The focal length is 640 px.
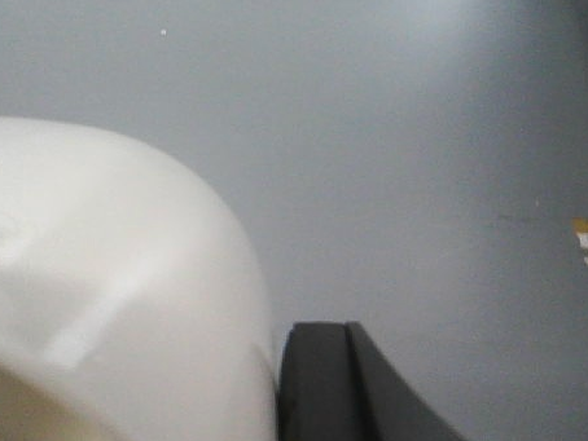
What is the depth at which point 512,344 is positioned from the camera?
1182 millimetres

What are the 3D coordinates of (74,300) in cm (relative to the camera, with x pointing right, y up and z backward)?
(-2.5, -0.9, -7.5)

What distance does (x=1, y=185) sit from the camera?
8.8 cm

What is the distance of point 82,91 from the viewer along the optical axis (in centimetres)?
113.9

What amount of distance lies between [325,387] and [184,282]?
0.027 m

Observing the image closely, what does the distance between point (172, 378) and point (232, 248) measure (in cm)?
3.8

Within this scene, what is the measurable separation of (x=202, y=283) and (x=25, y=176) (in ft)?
0.097

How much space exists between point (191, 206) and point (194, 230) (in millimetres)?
10

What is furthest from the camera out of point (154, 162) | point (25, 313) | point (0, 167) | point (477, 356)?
point (477, 356)

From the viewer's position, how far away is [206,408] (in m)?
0.081

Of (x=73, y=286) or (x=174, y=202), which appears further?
(x=174, y=202)

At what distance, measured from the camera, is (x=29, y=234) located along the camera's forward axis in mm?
80

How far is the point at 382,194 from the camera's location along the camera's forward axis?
48.76 inches

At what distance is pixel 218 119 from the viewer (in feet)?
3.919

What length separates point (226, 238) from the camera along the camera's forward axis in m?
0.114

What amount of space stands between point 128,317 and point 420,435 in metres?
0.039

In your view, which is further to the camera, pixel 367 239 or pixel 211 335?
pixel 367 239

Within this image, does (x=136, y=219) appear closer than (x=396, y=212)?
Yes

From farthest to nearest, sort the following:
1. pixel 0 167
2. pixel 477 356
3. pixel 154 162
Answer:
pixel 477 356 > pixel 154 162 > pixel 0 167

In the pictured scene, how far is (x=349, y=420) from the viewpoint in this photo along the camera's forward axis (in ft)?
0.301

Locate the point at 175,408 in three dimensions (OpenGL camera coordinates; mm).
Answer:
(-14, -22, -76)

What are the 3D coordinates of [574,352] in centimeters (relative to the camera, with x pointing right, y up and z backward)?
(49.3, -23.3, -117.4)

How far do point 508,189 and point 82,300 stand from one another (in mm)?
1244
